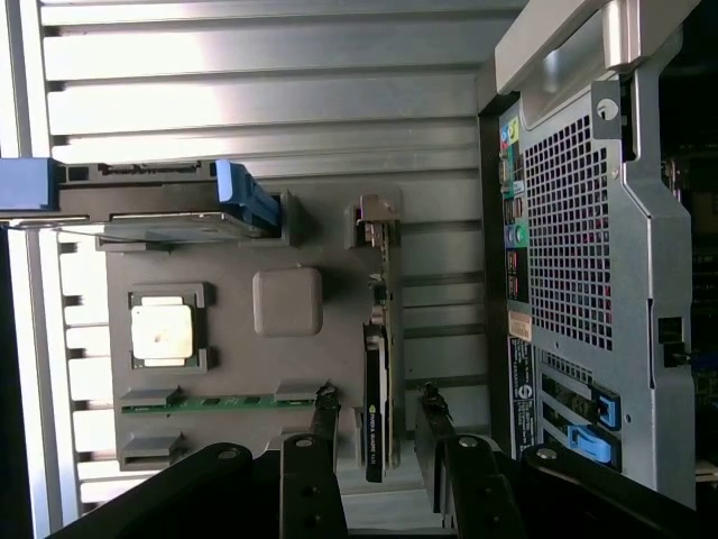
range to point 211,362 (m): 0.33
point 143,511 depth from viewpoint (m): 0.08
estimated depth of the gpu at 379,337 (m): 0.26
